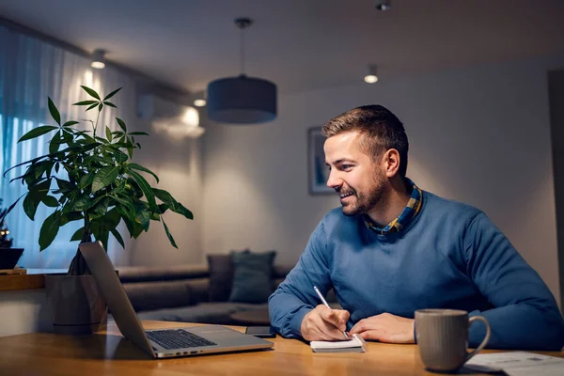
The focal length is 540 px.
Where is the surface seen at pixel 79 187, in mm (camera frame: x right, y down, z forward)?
(-517, -1, 1372)

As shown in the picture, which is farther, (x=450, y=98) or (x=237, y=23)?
(x=450, y=98)

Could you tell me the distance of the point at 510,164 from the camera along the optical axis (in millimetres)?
4902

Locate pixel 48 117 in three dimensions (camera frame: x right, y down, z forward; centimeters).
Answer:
(-191, -58, 439)

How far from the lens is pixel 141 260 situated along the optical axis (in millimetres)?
5281

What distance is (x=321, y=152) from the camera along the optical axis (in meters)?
5.65

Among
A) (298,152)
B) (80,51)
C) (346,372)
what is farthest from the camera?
(298,152)

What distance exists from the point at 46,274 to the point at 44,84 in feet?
10.8

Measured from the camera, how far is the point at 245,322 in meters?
3.65

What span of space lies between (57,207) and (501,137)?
4403 mm

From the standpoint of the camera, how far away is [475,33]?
4289 millimetres

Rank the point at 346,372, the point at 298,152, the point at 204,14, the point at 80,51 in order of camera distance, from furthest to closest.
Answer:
the point at 298,152 → the point at 80,51 → the point at 204,14 → the point at 346,372

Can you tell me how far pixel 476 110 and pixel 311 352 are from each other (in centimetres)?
447

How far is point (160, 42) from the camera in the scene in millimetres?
4457

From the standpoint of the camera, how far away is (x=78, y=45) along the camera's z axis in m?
4.57

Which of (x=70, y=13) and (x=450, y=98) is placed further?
(x=450, y=98)

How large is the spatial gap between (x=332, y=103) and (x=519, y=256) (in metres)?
4.44

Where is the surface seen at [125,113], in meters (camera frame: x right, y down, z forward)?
(-1.49, -0.71, 5.12)

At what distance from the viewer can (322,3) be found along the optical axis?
3.71m

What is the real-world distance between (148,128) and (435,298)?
4424 mm

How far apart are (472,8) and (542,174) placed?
1776mm

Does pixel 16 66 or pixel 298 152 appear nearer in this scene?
pixel 16 66

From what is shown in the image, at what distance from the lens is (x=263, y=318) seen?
3.67 metres
